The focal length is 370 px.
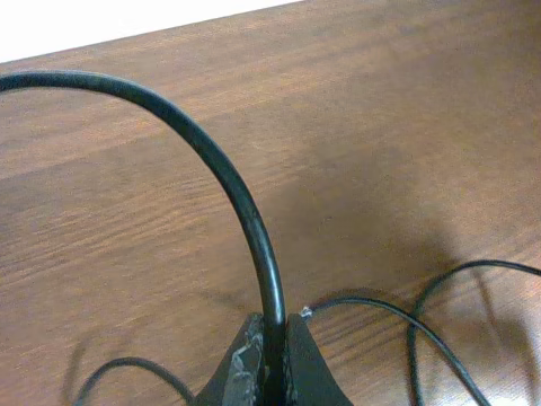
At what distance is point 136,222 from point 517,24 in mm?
604

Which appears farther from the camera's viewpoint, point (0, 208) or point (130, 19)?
point (130, 19)

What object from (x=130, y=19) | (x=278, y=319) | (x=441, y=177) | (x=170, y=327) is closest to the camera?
(x=278, y=319)

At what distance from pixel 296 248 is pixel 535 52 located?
0.471 metres

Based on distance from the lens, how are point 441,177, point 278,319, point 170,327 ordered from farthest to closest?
1. point 441,177
2. point 170,327
3. point 278,319

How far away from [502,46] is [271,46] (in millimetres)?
333

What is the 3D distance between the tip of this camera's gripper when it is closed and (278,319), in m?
0.011

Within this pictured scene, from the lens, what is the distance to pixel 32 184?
0.344 meters

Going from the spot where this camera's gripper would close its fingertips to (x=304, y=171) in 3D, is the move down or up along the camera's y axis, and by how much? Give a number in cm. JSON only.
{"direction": "up", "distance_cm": 6.6}

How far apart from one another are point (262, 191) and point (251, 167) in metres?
0.029

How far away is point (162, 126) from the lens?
1.269 ft

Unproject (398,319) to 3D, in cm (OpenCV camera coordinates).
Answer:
(11.3, 10.3, 31.9)

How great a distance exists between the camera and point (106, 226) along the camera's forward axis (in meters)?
0.332

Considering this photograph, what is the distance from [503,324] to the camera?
326 mm

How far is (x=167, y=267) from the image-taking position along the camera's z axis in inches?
12.65

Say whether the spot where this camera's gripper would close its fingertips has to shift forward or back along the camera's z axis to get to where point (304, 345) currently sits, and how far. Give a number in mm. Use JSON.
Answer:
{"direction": "back", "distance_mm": 21}

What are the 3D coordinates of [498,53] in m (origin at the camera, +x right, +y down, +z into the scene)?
(0.319, -0.209, 0.498)

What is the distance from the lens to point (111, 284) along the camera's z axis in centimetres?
31.0

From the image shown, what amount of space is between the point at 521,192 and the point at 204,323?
362 mm

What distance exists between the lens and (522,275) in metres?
0.349

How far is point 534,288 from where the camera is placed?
1.128 ft

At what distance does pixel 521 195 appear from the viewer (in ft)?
1.286

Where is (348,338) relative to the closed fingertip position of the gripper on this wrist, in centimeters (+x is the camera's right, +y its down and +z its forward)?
(6.5, 8.1, 21.3)

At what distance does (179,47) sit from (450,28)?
1.239 feet

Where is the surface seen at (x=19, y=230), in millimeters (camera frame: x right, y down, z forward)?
(-219, 24, 323)

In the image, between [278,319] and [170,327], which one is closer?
[278,319]

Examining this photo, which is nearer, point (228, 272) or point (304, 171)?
point (228, 272)
